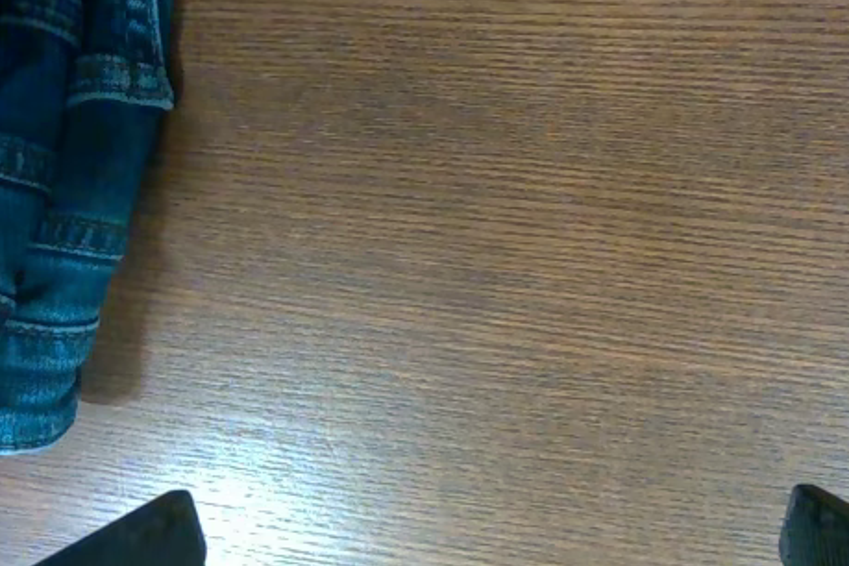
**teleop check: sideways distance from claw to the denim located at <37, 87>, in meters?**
left: 0.122 m

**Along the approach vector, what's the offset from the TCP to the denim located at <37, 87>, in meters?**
0.098 m

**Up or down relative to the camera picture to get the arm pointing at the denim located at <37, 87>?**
up

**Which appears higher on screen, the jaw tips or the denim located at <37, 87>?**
the denim located at <37, 87>

